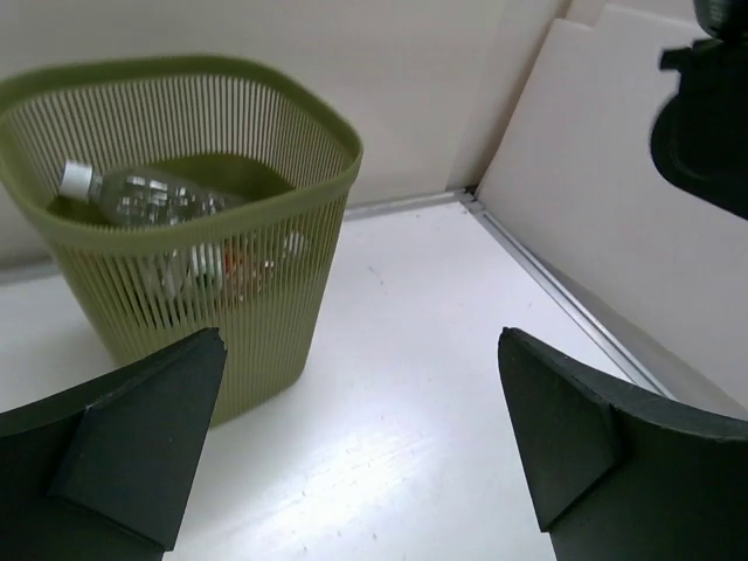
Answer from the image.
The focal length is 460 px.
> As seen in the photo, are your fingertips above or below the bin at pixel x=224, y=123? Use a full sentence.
In the photo, the fingertips are below the bin at pixel x=224, y=123.
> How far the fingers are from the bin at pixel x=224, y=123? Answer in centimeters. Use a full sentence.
From the fingertips, the distance to the bin at pixel x=224, y=123 comes to 41.4cm.
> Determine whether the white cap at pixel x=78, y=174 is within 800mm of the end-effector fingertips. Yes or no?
Yes.
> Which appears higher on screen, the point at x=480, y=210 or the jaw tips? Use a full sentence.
In the image, the point at x=480, y=210 appears higher than the jaw tips.
